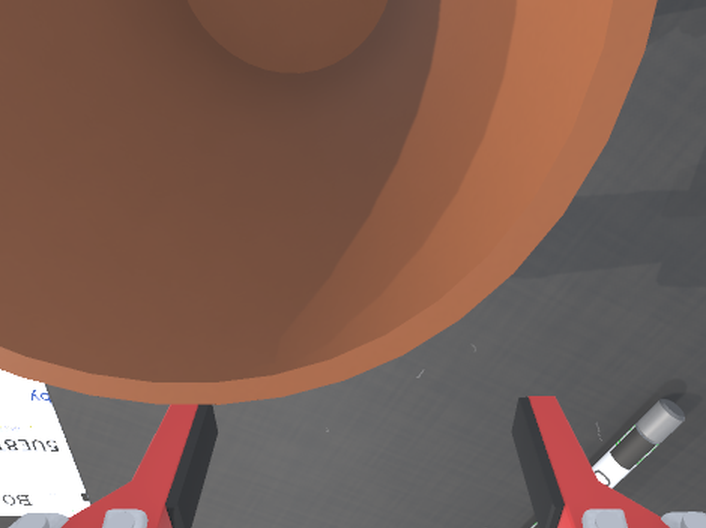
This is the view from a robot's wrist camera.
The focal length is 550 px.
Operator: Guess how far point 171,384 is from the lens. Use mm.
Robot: 56 millimeters
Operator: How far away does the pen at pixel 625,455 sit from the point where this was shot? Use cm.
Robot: 18.7 centimeters
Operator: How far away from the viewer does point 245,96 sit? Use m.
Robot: 0.115 meters
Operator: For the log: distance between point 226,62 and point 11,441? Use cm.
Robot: 16.5 centimeters
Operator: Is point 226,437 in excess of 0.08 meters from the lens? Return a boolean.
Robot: True
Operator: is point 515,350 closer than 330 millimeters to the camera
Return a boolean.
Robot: True
